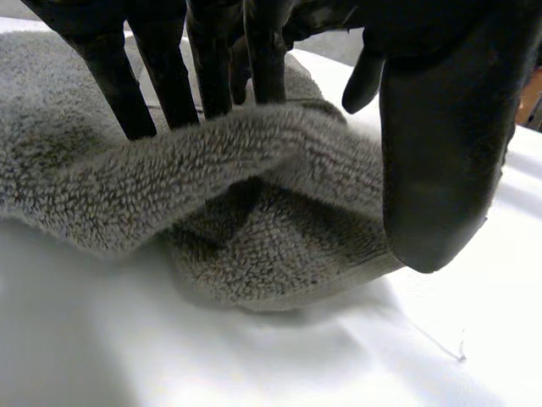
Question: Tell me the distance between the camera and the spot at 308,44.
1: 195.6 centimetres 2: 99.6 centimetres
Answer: 2: 99.6 centimetres

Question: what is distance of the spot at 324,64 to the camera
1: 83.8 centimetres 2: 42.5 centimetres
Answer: 1: 83.8 centimetres

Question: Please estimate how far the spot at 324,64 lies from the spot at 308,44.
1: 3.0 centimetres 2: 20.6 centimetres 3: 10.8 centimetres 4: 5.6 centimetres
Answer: 2: 20.6 centimetres

